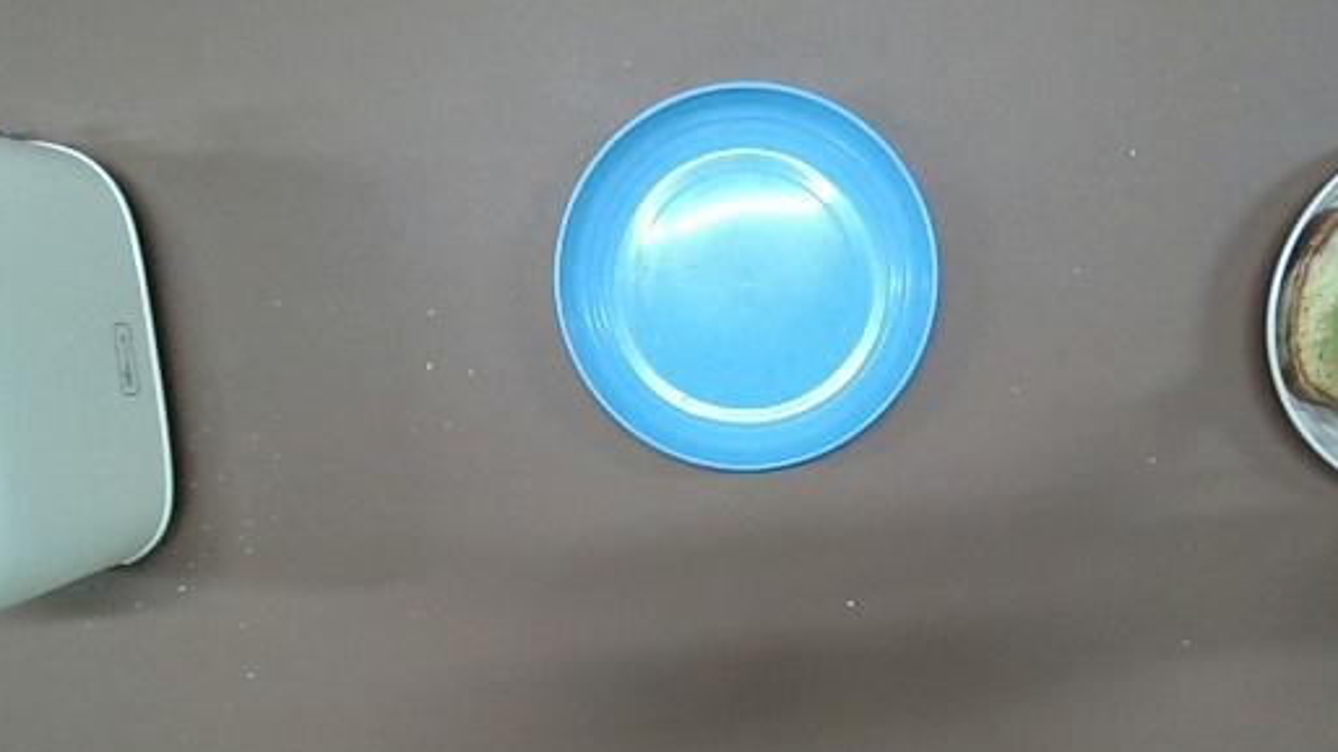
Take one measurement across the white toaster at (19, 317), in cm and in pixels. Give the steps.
True span ≈ 21.9 cm
Edges: (19, 141), (19, 602)
Apparent span = 602 - 141 = 461 px
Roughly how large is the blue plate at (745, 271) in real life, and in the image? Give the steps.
True span ≈ 20.1 cm
Edges: (745, 84), (745, 469)
Apparent span = 469 - 84 = 385 px
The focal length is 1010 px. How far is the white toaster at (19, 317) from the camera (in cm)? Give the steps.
Distance = focal length · true span / apparent span = 1010 · 21.9 / 461 = 48.0 cm
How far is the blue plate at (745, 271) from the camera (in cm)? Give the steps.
Distance = focal length · true span / apparent span = 1010 · 20.1 / 385 = 52.7 cm
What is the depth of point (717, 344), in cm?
54.7
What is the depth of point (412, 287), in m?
0.554
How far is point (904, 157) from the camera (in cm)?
53.7
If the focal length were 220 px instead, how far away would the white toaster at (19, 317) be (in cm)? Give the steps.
Distance = focal length · true span / apparent span = 220 · 21.9 / 461 = 10.5 cm
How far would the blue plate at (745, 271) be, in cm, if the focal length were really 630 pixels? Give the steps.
Distance = focal length · true span / apparent span = 630 · 20.1 / 385 = 32.9 cm
